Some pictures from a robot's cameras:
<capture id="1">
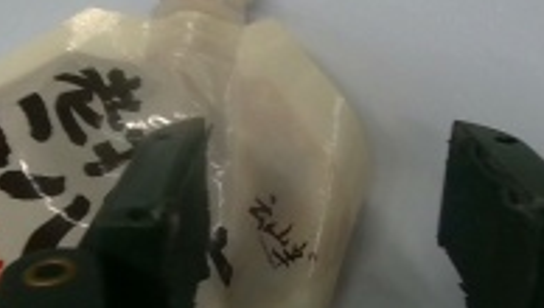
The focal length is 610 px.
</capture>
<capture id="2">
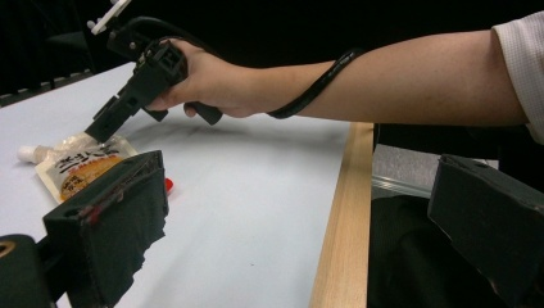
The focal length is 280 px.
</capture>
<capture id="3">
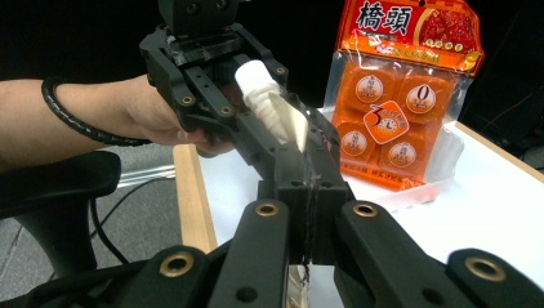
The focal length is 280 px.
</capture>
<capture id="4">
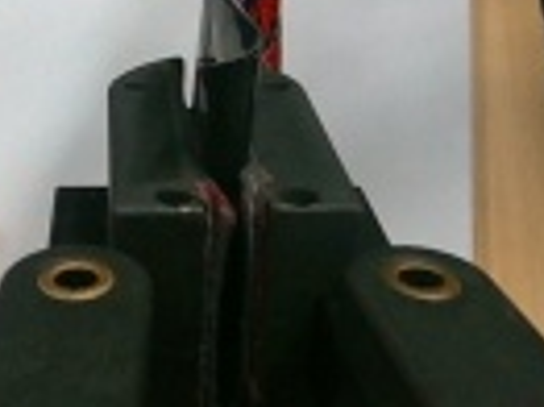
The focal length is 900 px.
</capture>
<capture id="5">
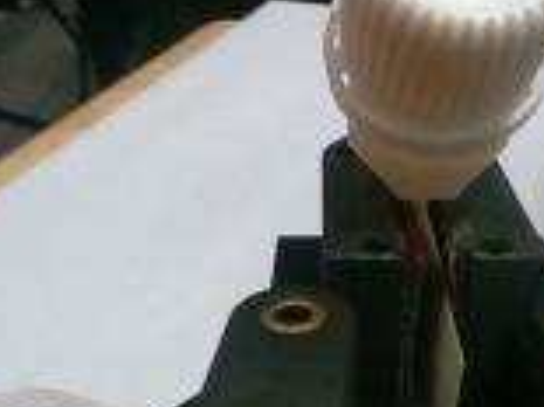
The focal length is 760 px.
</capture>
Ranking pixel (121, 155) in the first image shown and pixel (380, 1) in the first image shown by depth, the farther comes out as pixel (380, 1) in the first image shown.
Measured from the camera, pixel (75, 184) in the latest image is 47.6cm away.
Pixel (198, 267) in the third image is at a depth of 5.5cm.
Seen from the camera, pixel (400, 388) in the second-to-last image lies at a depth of 6.7cm.
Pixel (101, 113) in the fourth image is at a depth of 34.5cm.
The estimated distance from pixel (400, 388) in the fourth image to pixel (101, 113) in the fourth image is 29.2cm.
